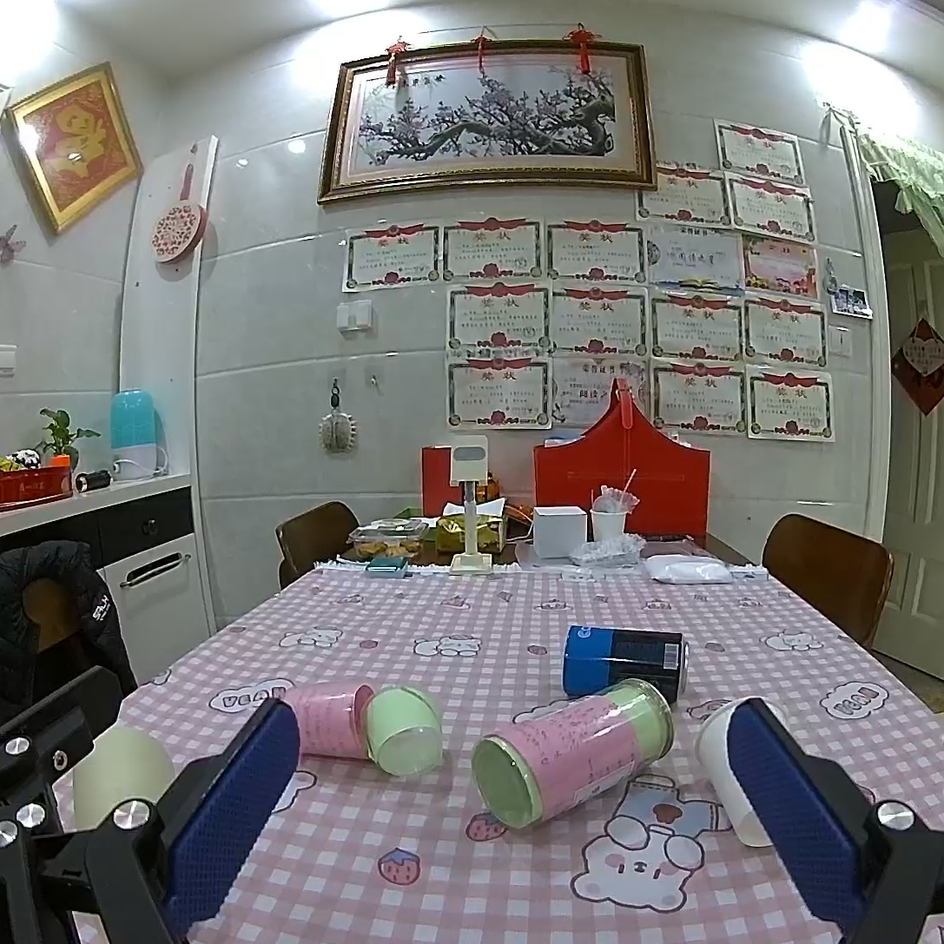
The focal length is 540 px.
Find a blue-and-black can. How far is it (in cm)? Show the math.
Position in the image: (602, 655)
Endpoints: (563, 660), (684, 669)
Size in pixels = sqrt((684 - 563)^2 + (669 - 660)^2) = 121 px
Physical size: about 11.0 cm
Distance from the camera = focal length * physical size / size in pixels = 540 * 11.0 / 121 = 49.1 cm
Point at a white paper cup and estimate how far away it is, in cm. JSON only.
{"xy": [607, 525], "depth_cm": 104.7}
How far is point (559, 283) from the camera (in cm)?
131.0
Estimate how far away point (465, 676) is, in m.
0.552
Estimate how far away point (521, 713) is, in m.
0.474
